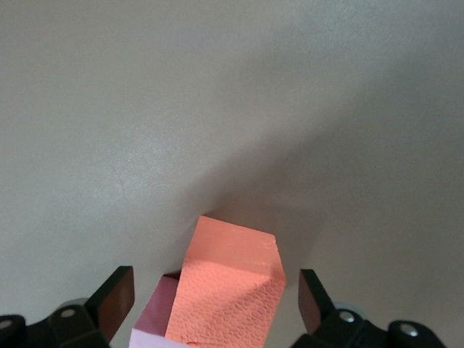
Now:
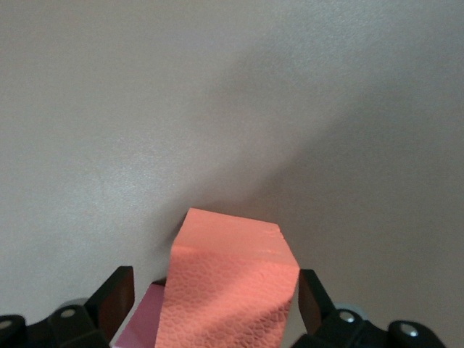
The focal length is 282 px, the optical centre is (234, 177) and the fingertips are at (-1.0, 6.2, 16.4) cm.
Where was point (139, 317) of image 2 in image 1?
[153, 305]
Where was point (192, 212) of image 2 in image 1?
[201, 221]
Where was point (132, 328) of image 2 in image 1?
[147, 313]
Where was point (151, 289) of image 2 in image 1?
[163, 281]
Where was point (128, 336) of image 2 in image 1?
[144, 320]
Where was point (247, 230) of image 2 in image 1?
[247, 240]
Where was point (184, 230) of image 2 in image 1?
[194, 240]
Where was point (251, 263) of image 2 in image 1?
[247, 275]
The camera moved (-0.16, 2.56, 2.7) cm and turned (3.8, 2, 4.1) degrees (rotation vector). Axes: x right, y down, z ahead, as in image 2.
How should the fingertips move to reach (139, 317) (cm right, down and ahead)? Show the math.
In image 1: (153, 305)
Lens distortion: small
Without the rotation = (153, 305) rotated by (-3.8, -2, -4.1) degrees = (150, 336)
Parallax in y = 336 - 317 = 19 px
Pixels from centre = 336 - 177 = 159 px
Depth = (focal length * move down - pixels from centre * move ahead) / parallax = (282 * 2.56 - 159 * 2.7) / 19 = (721.92 - 429.3) / 19 = 292.62 / 19 = 15.4 cm
Right of the camera ≈ -5.2 cm
Down from the camera ≈ 7.8 cm
From the fingertips = (right, down, depth) - fingertips = (-5.2, 7.8, 15.4) - (-1.0, 6.2, 16.4) = (-4.2, 1.6, -1.0) cm
Would closing now pinch that exact spot? maybe
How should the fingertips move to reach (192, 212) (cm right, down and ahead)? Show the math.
In image 1: (201, 221)
Lens distortion: small
Without the rotation = (201, 221) rotated by (-3.8, -2, -4.1) degrees = (194, 243)
Parallax in y = 243 - 212 = 31 px
Pixels from centre = 243 - 177 = 66 px
Depth = (focal length * move down - pixels from centre * move ahead) / parallax = (282 * 2.56 - 66 * 2.7) / 31 = (721.92 - 178.2) / 31 = 543.72 / 31 = 17.5 cm
Right of the camera = (x - centre x) * depth / focal length = (192 - 234) * 17.5 / 282 = -2.6 cm
Down from the camera = (y - centre y) * depth / focal length = (212 - 177) * 17.5 / 282 = 2.2 cm
From the fingertips = (right, down, depth) - fingertips = (-2.6, 2.2, 17.5) - (-1.0, 6.2, 16.4) = (-1.6, -4.0, 1.1) cm
Would closing now pinch that exact spot? no
